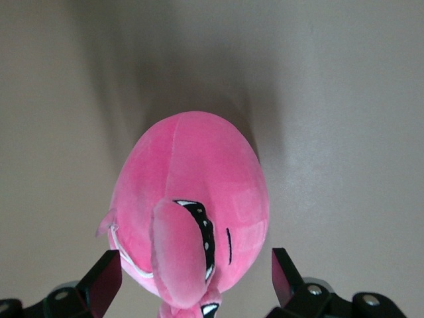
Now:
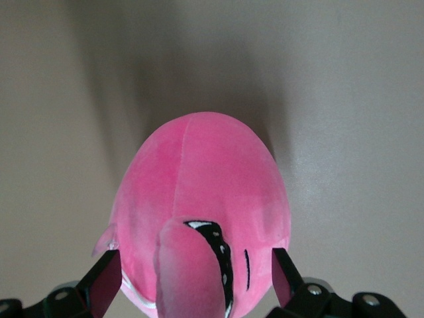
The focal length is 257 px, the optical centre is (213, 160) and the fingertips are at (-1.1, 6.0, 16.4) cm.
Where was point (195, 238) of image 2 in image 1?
[182, 212]
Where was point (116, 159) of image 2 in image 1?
[115, 154]
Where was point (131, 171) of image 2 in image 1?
[129, 163]
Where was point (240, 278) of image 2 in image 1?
[222, 252]
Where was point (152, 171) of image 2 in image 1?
[147, 163]
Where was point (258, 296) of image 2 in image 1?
[239, 270]
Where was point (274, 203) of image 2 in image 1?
[253, 189]
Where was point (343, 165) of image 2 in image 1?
[318, 158]
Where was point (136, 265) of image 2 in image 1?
[134, 243]
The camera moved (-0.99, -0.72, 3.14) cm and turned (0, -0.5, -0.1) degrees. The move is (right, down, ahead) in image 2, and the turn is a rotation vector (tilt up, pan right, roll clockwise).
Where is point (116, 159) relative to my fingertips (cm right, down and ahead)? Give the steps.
In image 1: (115, 154)
Lens distortion: small
Corrected for the turn = (115, 154) rotated by (0, 0.5, 0.1) degrees = (118, 154)
Disparity in y = 154 - 159 = -5 px, too small to triangulate
Estimated depth ≈ 31.8 cm
Right of the camera ≈ -12.1 cm
Down from the camera ≈ 0.0 cm
Offset = (right, down, depth) - fingertips = (-12.1, 0.0, 31.8) - (-1.1, 6.0, 16.4) = (-11.0, -6.0, 15.4) cm
Between the fingers? no
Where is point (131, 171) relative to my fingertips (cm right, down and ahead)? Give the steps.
In image 1: (129, 163)
Lens distortion: small
Corrected for the turn = (129, 163) rotated by (0, 0.5, 0.1) degrees = (131, 163)
Disparity in y = 163 - 171 = -8 px, too small to triangulate
Estimated depth ≈ 19.0 cm
Right of the camera = (x - centre x) · depth / focal length = (131 - 213) · 19.0 / 257 = -6.1 cm
Down from the camera = (y - centre y) · depth / focal length = (171 - 160) · 19.0 / 257 = 0.8 cm
Offset = (right, down, depth) - fingertips = (-6.1, 0.8, 19.0) - (-1.1, 6.0, 16.4) = (-5.0, -5.2, 2.6) cm
Between the fingers? no
